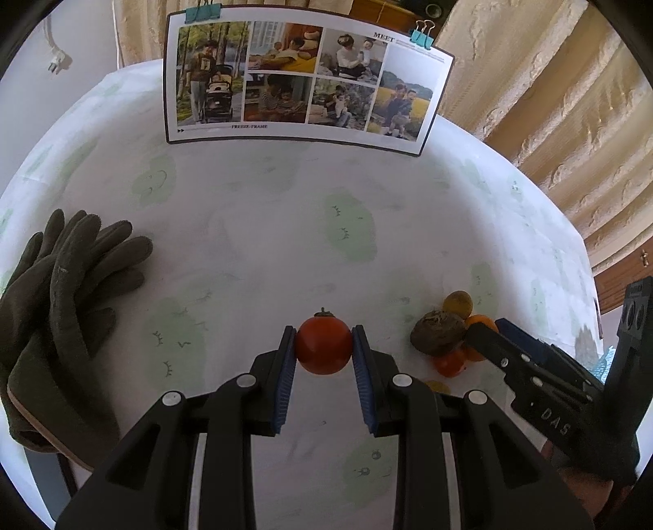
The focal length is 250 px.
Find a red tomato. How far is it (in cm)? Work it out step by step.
Location: (323, 341)
Endpoints: (299, 328), (348, 362)
Size in the image = sqrt((348 - 299)**2 + (362 - 328)**2) = 60 px
Physical size ~ 2.8 cm
Depth = focal length * physical size / size in the image = 250 * 2.8 / 60 = 11.7 cm
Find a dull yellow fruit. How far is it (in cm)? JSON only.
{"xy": [459, 302], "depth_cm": 18.1}
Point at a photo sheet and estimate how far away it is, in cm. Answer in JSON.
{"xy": [255, 72], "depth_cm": 17.2}
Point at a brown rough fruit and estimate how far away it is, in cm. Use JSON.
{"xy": [438, 332], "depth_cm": 15.7}
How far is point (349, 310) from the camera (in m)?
0.177
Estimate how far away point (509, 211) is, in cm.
29.5
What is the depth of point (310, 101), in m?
0.208
